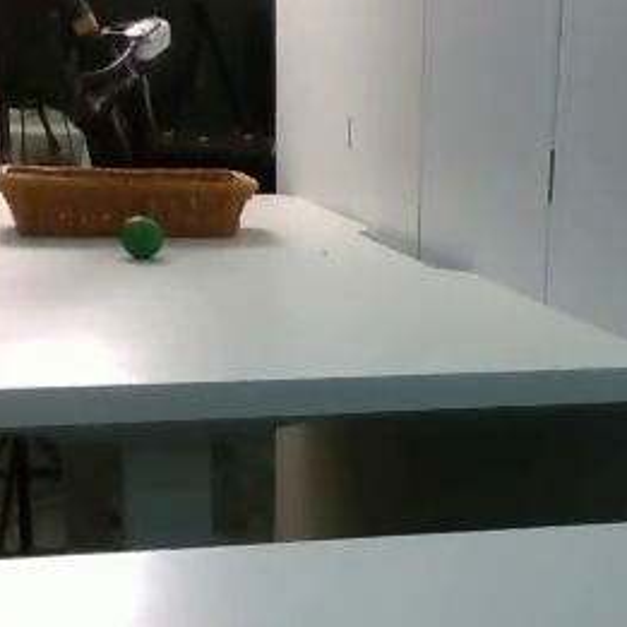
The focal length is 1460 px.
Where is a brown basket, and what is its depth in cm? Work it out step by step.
Position in the image: (51, 200)
Opposite edges: (6, 201), (248, 201)
Size in the image = 248 − 6 = 242 px
Real size ≈ 26.8 cm
Distance from the camera = focal length × real size / size in the image = 1460 × 26.8 / 242 = 161.7 cm
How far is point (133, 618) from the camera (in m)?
0.55
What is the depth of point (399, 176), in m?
1.66
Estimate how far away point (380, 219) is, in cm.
174.9
